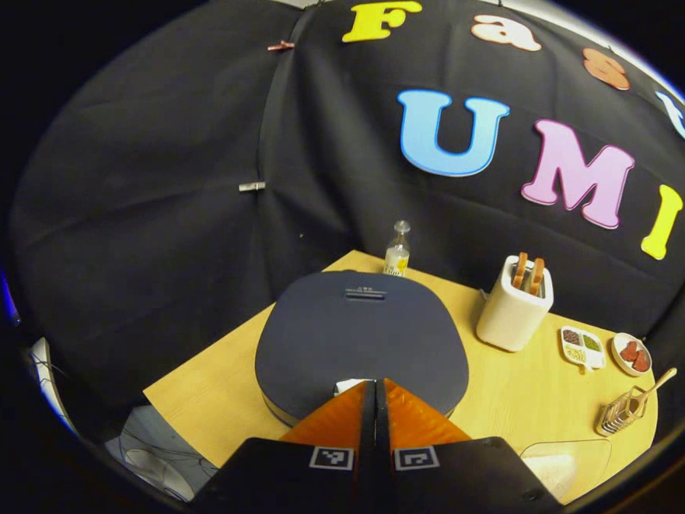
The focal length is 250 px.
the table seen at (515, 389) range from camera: 33.2 cm
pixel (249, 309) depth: 105.1 cm
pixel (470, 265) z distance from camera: 74.4 cm
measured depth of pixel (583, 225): 48.3 cm
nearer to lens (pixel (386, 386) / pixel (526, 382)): pixel (386, 386)
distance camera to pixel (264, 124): 80.7 cm
